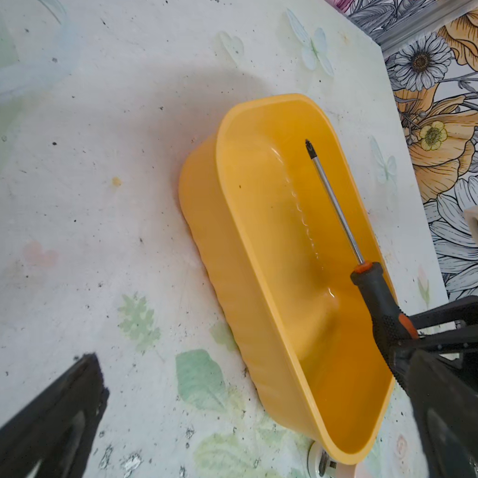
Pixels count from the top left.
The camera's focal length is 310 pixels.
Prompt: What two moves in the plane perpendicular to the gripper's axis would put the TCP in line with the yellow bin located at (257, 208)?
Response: 2 mm to the right, then 53 mm down

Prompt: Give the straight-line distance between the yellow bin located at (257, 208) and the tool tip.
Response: 204 mm

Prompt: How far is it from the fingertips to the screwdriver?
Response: 179 mm

